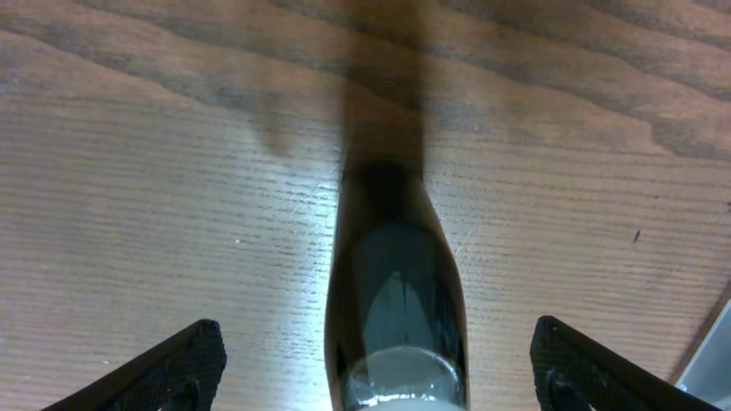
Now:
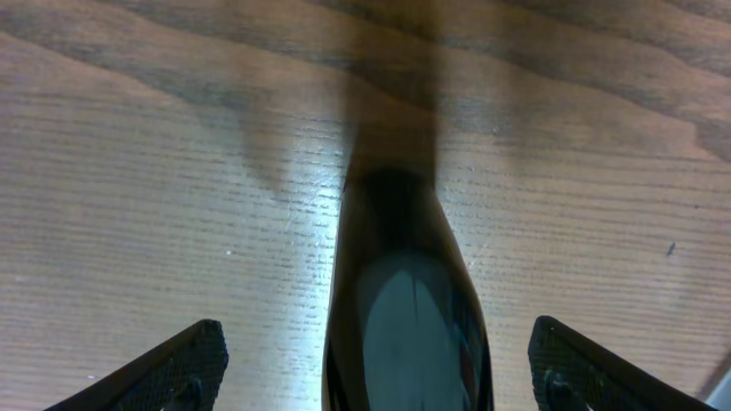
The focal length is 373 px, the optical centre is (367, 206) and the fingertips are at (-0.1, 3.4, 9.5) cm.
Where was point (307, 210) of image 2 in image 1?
[309, 201]
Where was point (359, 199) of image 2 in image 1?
[355, 188]
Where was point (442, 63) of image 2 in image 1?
[428, 70]
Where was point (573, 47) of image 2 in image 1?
[541, 55]
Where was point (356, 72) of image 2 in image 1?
[353, 78]
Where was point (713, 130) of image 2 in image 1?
[666, 128]
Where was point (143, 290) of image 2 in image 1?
[158, 277]
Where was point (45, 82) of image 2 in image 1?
[79, 87]
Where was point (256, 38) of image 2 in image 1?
[265, 48]
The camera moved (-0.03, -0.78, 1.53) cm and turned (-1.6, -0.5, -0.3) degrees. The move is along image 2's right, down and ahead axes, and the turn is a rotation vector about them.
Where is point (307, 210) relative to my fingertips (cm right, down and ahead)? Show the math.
Same point in image 1: (309, 201)
Lens distortion: small
Without the rotation = (309, 201) rotated by (1.6, 0.5, 0.3) degrees = (312, 190)
Disparity in y = 190 − 210 = -20 px
Pixels from centre = 190 − 206 = -16 px
Depth = (focal length × move down − pixels from centre × move ahead) ÷ disparity = (373 × (-0.78) − (-16) × 1.53) ÷ (-20) = (-290.94 − (-24.48)) ÷ (-20) = -266.46 ÷ (-20) = 13.3 cm
Right of the camera = (x − centre x) × depth ÷ focal length = (307 − 367) × 13.3 ÷ 373 = -2.1 cm
Down from the camera = (y − centre y) × depth ÷ focal length = (210 − 206) × 13.3 ÷ 373 = 0.1 cm
Offset = (right, down, depth) − fingertips = (-2.1, 0.1, 13.3) − (-0.1, 3.4, 9.5) = (-2.0, -3.3, 3.8) cm
If I closed now, would that point be between the fingertips? no
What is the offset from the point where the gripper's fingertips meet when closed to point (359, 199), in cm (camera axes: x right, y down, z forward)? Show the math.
Same point in image 1: (355, 188)
Lens distortion: small
Without the rotation = (355, 188) rotated by (1.6, 0.5, 0.3) degrees = (358, 177)
Disparity in y = 177 − 199 = -22 px
Pixels from centre = 177 − 206 = -29 px
Depth = (focal length × move down − pixels from centre × move ahead) ÷ disparity = (373 × (-0.78) − (-29) × 1.53) ÷ (-22) = (-290.94 − (-44.37)) ÷ (-22) = -246.57 ÷ (-22) = 11.2 cm
Right of the camera = (x − centre x) × depth ÷ focal length = (359 − 367) × 11.2 ÷ 373 = -0.2 cm
Down from the camera = (y − centre y) × depth ÷ focal length = (199 − 206) × 11.2 ÷ 373 = -0.2 cm
Offset = (right, down, depth) − fingertips = (-0.2, -0.2, 11.2) − (-0.1, 3.4, 9.5) = (-0.1, -3.6, 1.7) cm
If I closed now, would that point be between the fingertips? no
